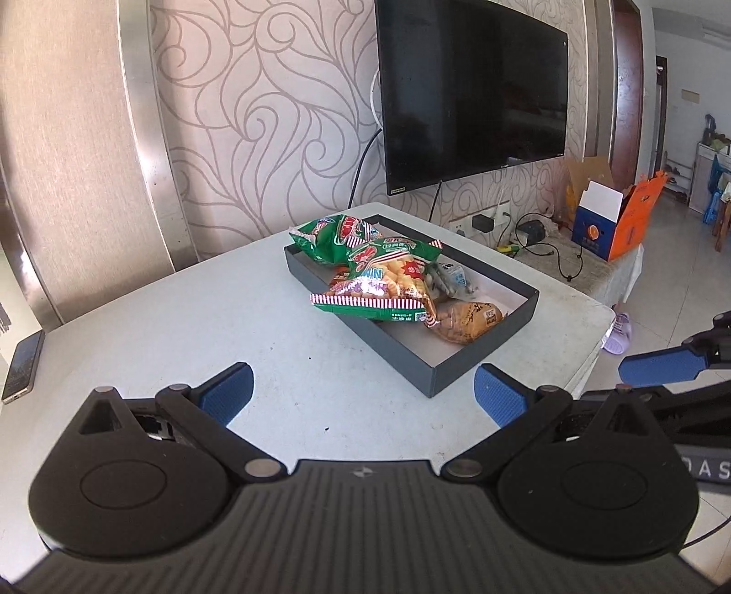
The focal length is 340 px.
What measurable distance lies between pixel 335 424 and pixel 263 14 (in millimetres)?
727

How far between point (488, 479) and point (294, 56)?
762mm

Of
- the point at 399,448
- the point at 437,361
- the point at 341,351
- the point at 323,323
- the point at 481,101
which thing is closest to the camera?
the point at 399,448

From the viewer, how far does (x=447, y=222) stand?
1.058 meters

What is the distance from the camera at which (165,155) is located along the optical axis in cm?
49.2

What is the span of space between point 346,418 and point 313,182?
23.40 inches

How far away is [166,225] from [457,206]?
33.37 inches

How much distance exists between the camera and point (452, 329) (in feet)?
1.090

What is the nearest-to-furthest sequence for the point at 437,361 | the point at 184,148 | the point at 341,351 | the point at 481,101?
the point at 437,361 → the point at 341,351 → the point at 184,148 → the point at 481,101

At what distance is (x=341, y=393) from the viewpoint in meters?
0.308

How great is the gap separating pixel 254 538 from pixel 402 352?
26.5cm

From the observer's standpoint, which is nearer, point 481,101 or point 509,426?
point 509,426

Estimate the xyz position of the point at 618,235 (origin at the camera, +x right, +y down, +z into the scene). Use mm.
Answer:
(1032, -206, 1096)

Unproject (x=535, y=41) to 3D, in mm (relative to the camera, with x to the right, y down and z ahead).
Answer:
(574, -822, 815)

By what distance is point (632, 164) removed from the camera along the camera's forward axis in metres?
2.100

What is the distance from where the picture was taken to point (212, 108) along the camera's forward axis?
55.2cm

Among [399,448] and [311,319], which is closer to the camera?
[399,448]

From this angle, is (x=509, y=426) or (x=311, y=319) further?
(x=311, y=319)

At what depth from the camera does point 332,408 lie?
0.964 ft

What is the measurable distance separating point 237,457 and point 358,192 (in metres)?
0.814

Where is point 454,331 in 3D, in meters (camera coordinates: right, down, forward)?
(0.090, 0.046, 0.331)

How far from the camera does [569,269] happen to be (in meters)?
1.100

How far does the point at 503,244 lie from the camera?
4.263ft
